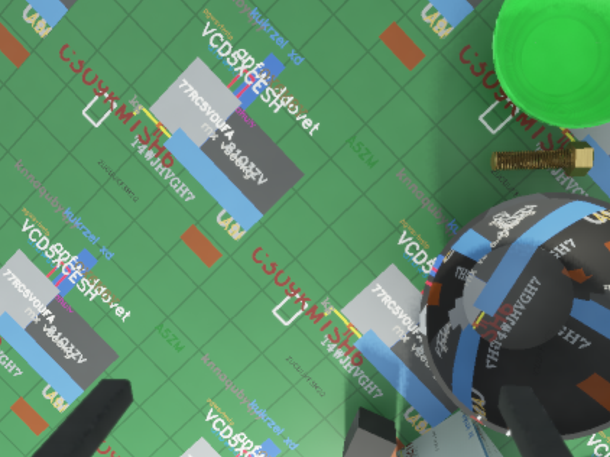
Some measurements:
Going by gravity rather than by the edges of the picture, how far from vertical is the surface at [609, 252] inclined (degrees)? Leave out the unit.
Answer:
32
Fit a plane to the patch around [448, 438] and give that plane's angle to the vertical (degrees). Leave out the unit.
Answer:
0
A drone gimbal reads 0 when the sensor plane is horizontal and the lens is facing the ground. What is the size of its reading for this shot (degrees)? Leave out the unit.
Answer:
11
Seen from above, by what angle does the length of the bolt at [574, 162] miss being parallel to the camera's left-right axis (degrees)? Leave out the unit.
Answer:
2
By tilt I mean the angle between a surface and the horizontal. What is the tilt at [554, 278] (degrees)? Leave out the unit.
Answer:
0
